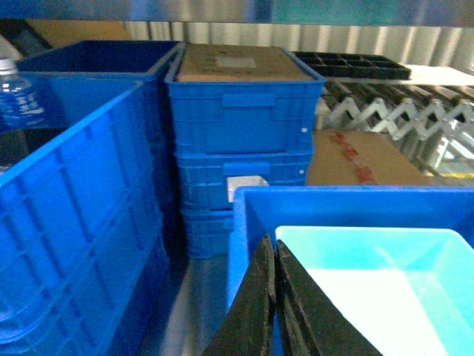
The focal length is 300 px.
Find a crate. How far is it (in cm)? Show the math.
Pixel: (249, 116)
Edges: (172, 108), (317, 100)
Size in pixels = sqrt((317 - 172)^2 + (108 - 100)^2) = 145 px
True size: about 29.6 cm
Depth = focal length * true size / size in pixels = 300 * 29.6 / 145 = 61.2 cm
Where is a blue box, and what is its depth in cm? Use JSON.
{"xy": [208, 228], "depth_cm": 76.3}
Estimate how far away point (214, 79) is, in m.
0.598
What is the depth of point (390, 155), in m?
0.977
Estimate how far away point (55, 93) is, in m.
0.587
